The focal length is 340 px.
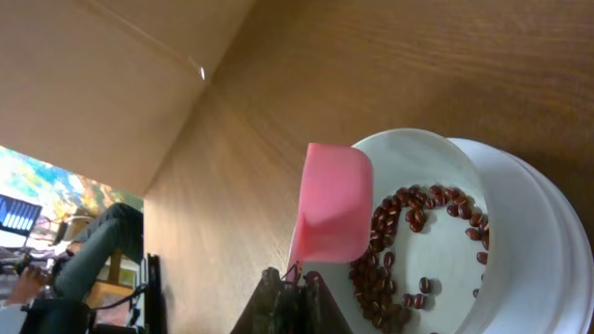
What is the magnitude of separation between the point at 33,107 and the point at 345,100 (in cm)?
79.8

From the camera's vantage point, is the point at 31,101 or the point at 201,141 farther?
the point at 31,101

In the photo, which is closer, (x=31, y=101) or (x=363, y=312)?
(x=363, y=312)

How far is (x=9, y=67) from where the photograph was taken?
74.8cm

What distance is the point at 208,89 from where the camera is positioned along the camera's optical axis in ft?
2.837

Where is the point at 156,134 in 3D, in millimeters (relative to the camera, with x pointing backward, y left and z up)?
(-911, 382, 89)

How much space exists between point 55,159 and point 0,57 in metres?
0.253

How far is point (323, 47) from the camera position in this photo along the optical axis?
0.473 metres

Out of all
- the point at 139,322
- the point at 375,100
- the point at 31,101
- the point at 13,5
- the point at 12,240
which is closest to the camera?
the point at 375,100

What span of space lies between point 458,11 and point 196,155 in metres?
0.567

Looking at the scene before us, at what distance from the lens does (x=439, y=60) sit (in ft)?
0.965

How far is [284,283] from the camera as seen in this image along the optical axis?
82 mm

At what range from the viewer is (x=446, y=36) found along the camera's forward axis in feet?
0.981

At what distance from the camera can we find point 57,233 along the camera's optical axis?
86.75 inches

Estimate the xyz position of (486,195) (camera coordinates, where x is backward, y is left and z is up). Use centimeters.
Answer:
(-13.0, -7.4, -1.1)

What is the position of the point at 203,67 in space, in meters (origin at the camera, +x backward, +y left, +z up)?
(-0.881, 0.245, 0.260)

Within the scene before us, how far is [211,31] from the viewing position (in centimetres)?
85.2

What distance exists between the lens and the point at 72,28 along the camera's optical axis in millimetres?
755

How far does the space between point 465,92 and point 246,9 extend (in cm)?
73.9

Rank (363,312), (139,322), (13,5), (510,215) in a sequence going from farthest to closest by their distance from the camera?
(13,5) > (139,322) > (363,312) > (510,215)

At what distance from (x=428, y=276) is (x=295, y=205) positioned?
0.208 metres

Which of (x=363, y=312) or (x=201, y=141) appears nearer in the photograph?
(x=363, y=312)

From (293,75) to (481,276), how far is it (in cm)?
41.4
